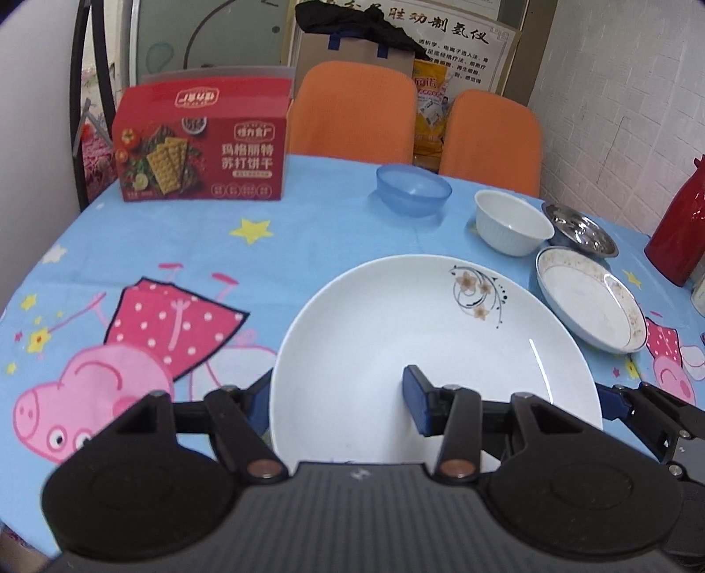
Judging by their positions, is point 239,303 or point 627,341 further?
point 627,341

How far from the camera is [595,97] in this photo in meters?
0.760

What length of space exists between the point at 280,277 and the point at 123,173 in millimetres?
270

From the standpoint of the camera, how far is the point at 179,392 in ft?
0.622

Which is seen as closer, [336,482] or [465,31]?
[336,482]

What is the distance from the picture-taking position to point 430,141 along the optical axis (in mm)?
1206

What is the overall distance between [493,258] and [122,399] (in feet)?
1.306

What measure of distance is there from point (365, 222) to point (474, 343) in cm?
24.1

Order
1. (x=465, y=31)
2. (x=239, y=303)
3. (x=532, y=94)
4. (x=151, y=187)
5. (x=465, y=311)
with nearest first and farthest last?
(x=465, y=311)
(x=239, y=303)
(x=151, y=187)
(x=465, y=31)
(x=532, y=94)

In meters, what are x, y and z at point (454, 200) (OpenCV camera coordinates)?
(0.137, -0.140, 0.473)

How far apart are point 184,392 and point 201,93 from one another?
323mm

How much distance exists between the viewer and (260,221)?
1.152ft

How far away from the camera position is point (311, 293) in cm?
28.0

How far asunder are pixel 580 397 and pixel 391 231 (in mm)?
278

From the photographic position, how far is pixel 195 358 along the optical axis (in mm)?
213

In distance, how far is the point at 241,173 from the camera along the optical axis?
0.353m

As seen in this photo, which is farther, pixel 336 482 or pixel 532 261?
pixel 532 261

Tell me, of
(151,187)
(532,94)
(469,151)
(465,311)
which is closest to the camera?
(465,311)

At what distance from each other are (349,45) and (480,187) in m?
0.806

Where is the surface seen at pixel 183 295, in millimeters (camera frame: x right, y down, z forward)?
(-154, 2, 251)

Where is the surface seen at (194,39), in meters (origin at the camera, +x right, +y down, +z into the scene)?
(-0.735, -1.105, 0.961)

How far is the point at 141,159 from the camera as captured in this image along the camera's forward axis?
0.310 metres

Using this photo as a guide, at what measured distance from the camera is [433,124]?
116.7 cm
